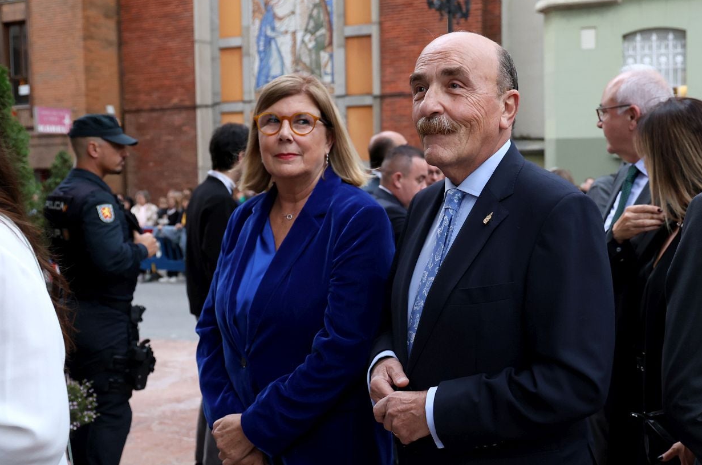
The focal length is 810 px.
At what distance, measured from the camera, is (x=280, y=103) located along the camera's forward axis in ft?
9.35

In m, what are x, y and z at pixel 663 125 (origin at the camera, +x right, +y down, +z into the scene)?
(1.17, -0.40, 2.95)

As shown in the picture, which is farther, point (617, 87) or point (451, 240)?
point (617, 87)

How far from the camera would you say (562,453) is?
81.1 inches

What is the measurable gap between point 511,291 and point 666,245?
120 centimetres

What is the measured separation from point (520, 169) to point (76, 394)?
267 centimetres

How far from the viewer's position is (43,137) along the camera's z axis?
23353mm

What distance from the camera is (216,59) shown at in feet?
72.8

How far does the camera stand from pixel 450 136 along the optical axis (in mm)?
2196

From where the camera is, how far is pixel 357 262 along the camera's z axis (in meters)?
2.57

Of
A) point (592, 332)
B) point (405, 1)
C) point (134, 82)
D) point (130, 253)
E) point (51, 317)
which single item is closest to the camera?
point (51, 317)

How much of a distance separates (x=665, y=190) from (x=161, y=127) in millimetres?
20736

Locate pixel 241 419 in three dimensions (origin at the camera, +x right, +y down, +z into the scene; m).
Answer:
(-0.34, 0.59, 2.59)

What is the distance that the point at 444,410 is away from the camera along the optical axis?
1974 millimetres

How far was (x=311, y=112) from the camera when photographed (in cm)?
284

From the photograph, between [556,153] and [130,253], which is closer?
[130,253]

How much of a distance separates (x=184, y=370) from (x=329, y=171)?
5.93 m

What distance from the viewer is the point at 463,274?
6.81 ft

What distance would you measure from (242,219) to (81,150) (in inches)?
75.0

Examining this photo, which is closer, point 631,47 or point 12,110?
point 12,110

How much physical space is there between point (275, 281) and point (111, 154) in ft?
7.58

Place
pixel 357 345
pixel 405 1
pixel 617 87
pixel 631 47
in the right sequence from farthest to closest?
pixel 405 1
pixel 631 47
pixel 617 87
pixel 357 345

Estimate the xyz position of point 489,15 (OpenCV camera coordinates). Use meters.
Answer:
(3.07, -4.84, 17.82)
